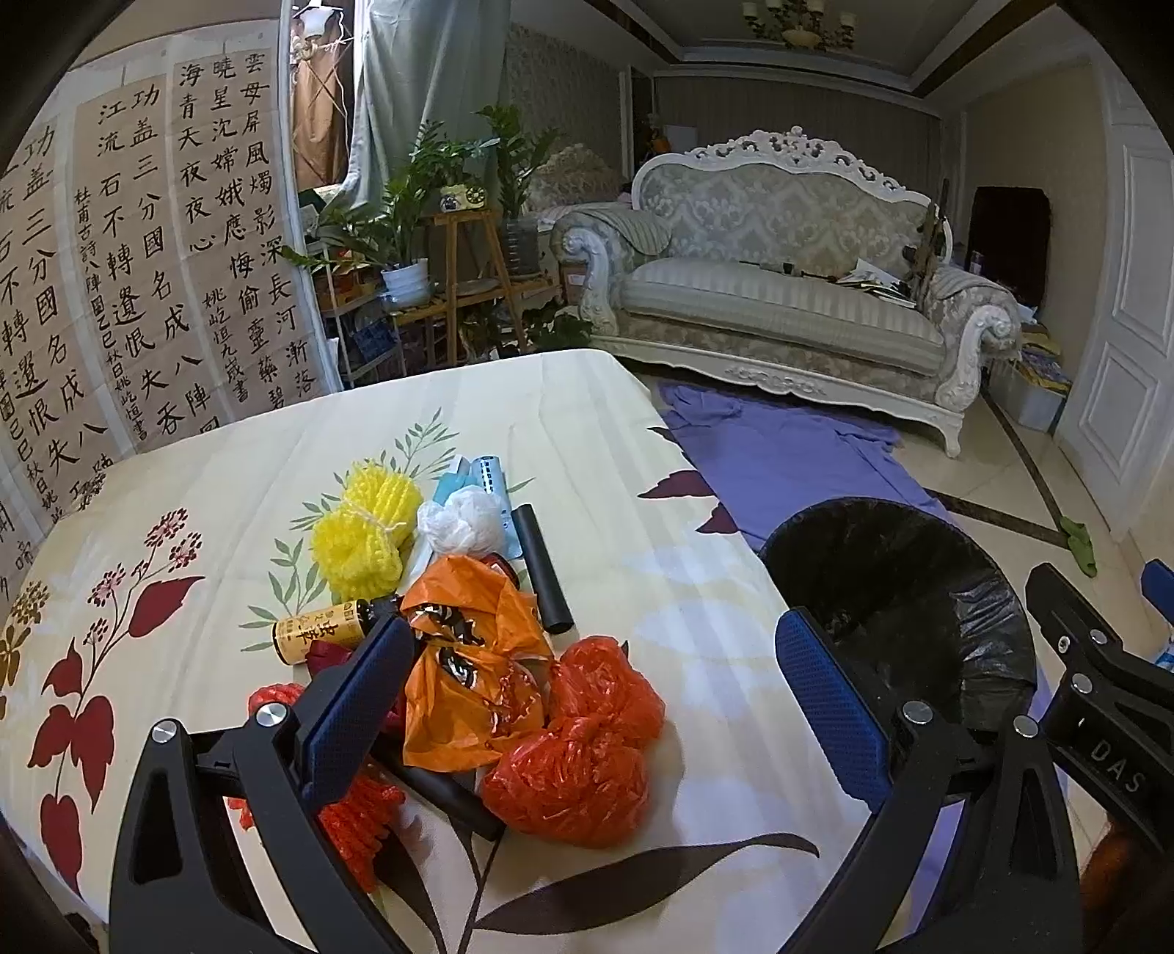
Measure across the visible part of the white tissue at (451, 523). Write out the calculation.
Actual size ~ 4.2 cm
Endpoints: (418, 528), (501, 518)
Size in the image = sqrt((501 - 418)**2 + (528 - 518)**2) = 84 px
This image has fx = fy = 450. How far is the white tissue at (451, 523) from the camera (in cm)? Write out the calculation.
Depth = focal length * actual size / size in the image = 450 * 4.2 / 84 = 22.5 cm
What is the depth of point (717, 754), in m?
0.15
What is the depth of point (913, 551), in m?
0.36
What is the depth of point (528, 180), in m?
1.26
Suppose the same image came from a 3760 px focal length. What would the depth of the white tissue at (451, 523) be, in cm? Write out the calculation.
Depth = focal length * actual size / size in the image = 3760 * 4.2 / 84 = 188.0 cm
